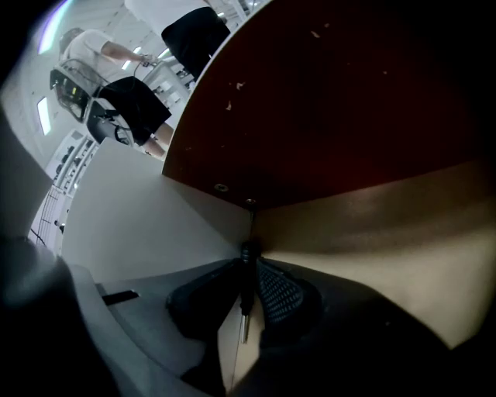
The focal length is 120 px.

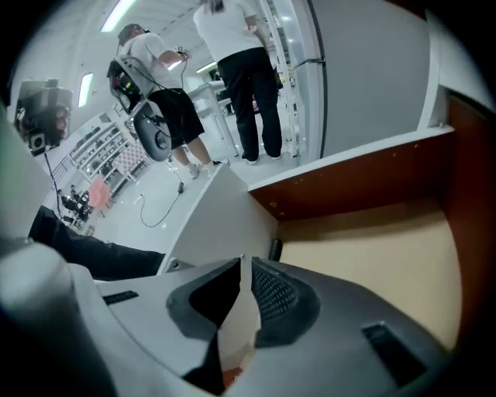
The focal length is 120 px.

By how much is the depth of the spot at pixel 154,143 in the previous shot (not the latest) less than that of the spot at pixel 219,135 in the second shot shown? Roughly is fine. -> 962mm
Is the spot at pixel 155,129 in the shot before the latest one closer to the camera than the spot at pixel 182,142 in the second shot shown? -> yes
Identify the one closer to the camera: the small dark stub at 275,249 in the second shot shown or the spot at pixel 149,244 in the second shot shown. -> the small dark stub at 275,249 in the second shot shown
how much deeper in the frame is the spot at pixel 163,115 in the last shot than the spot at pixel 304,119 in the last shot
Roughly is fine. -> 140mm
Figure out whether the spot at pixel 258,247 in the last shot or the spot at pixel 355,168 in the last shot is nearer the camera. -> the spot at pixel 355,168 in the last shot
